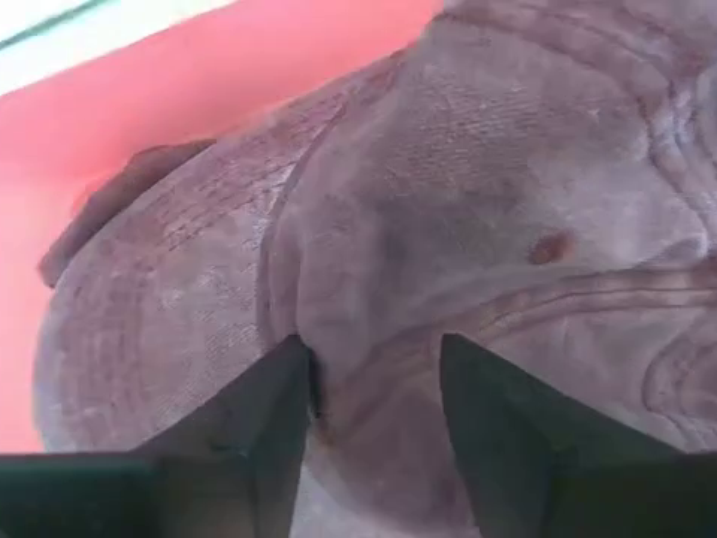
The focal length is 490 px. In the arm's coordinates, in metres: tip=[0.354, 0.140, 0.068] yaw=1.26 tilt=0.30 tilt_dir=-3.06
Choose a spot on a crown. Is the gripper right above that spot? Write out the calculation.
Crown: at (374, 322)
Going straight down, the gripper lands at: (379, 353)
Gap right in the image ≈ -0.001 m
Gap up in the image ≈ 0.009 m
Image right, in the arm's axes = (cos(yaw), sin(yaw)) = (cos(1.26), sin(1.26)) = (0.306, 0.952)
Image up, in the arm's axes = (-sin(yaw), cos(yaw)) = (-0.952, 0.306)
Move = gap right · image right + gap up · image up = -0.001 · (0.306, 0.952) + 0.009 · (-0.952, 0.306) = (-0.009, 0.002) m
Target = tip + move = (0.354, 0.140) + (-0.009, 0.002) = (0.345, 0.142) m
Distance to move = √((-0.009)² + 0.002²) = 0.009 m
Lined up (within 0.02 m)? 0.009 < 0.02, so yes
